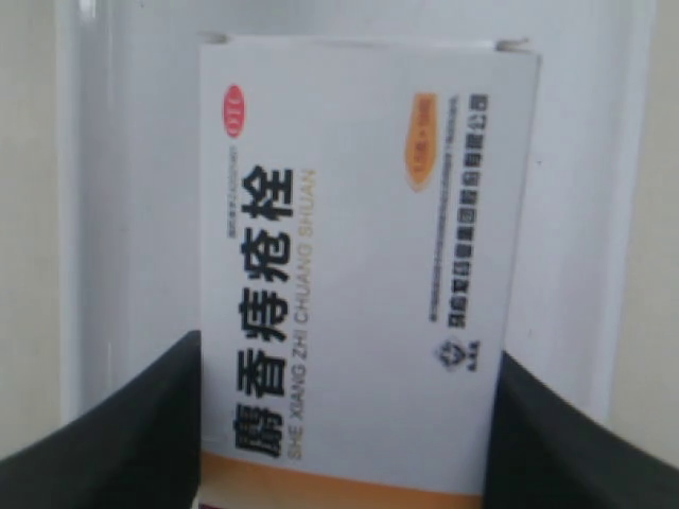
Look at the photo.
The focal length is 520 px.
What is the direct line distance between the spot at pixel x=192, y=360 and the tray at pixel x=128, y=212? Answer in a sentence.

A straight line from the spot at pixel x=192, y=360 to the tray at pixel x=128, y=212 would be 0.103 meters long.

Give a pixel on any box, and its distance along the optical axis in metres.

x=361, y=244, 0.093 meters

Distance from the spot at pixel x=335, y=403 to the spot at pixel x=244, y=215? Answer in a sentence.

The segment joining the spot at pixel x=244, y=215 and the spot at pixel x=335, y=403 has a length of 0.039 meters.

